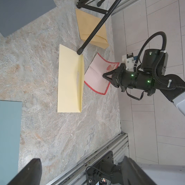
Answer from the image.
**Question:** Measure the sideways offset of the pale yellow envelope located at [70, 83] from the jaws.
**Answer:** 4.3 centimeters left

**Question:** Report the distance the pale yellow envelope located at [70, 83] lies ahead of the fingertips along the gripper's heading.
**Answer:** 33.8 centimeters

